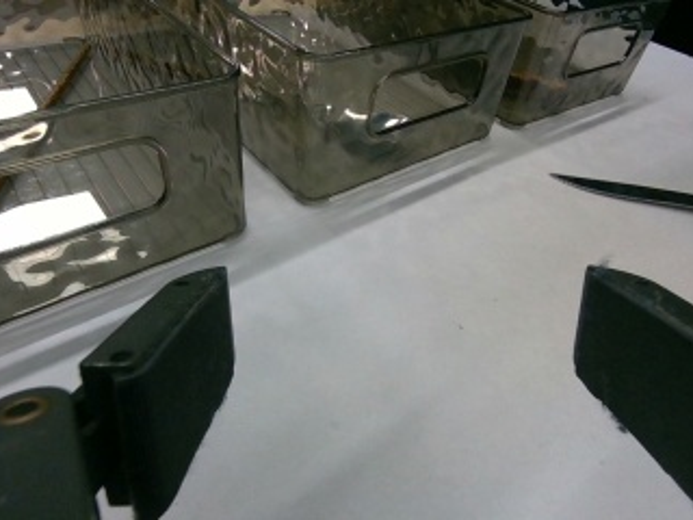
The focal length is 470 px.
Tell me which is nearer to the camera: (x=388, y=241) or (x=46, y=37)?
(x=388, y=241)

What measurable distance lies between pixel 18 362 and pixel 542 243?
0.23 meters

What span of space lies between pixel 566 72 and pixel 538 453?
0.27 meters

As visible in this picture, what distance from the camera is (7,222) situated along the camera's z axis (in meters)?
0.21

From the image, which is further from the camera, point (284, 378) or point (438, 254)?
point (438, 254)

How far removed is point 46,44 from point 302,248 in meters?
0.28

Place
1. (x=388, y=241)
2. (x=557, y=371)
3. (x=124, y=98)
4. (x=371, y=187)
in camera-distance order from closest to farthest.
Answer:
1. (x=124, y=98)
2. (x=557, y=371)
3. (x=388, y=241)
4. (x=371, y=187)

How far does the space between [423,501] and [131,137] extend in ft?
0.49

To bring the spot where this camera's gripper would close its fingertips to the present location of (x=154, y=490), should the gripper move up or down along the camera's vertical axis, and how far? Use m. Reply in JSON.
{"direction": "down", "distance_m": 0.026}

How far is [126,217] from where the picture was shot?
17.8cm

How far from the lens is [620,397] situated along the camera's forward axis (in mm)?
81

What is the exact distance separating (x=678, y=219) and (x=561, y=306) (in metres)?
0.12

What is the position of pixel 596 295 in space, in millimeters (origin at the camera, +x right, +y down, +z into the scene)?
(47, 7, 86)

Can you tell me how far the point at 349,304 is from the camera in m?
0.20

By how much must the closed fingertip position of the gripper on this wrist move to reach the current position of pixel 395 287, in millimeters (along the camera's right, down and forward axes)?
(7, 4, 94)

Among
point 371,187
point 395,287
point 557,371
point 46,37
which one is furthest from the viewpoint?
point 46,37

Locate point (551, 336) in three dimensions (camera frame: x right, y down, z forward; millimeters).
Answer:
(86, 32, 193)

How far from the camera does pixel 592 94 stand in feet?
1.17

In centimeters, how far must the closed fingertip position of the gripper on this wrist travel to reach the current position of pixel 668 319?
5.5

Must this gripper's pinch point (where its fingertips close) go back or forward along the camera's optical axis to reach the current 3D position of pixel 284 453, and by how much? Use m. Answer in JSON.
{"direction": "forward", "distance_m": 0.037}

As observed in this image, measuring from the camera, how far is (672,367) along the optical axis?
0.227ft

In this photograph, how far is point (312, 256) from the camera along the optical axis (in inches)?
8.53

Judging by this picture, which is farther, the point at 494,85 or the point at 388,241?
the point at 494,85

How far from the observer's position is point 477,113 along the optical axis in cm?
28.3

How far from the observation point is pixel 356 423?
0.16m

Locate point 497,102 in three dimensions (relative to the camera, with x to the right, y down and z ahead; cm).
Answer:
(9.4, -9.8, 28.9)

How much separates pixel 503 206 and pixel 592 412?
0.12m
